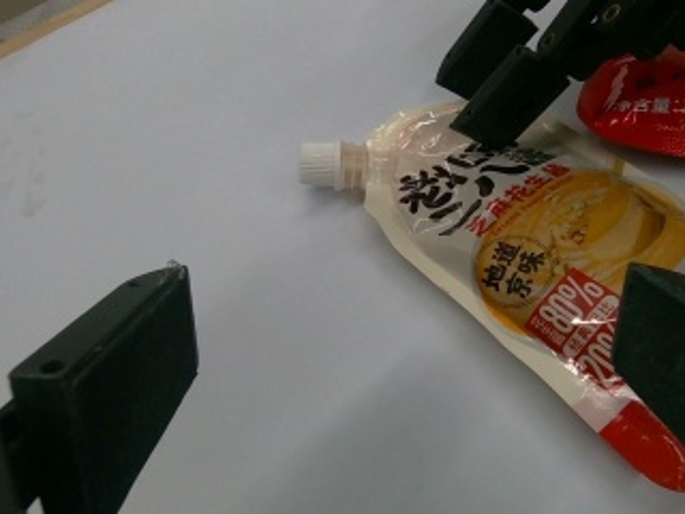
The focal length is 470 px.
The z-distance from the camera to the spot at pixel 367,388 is 14.9 cm.
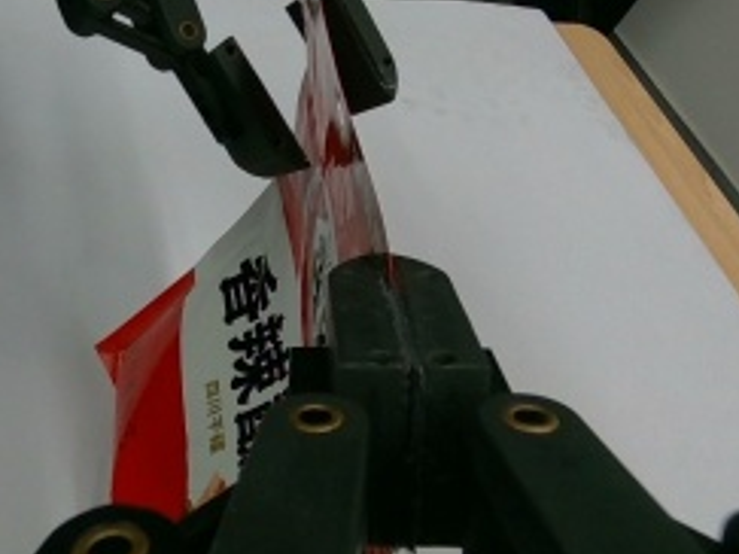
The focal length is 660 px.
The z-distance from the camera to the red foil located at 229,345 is 20.5 cm.
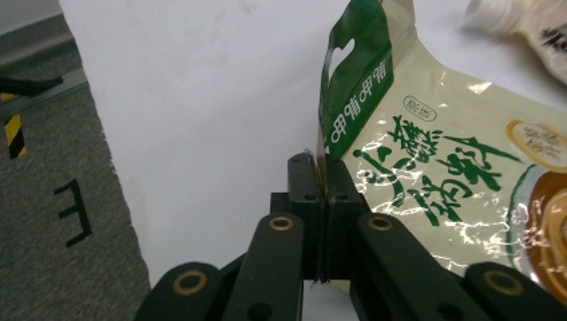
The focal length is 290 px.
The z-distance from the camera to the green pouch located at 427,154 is 13.7 cm.
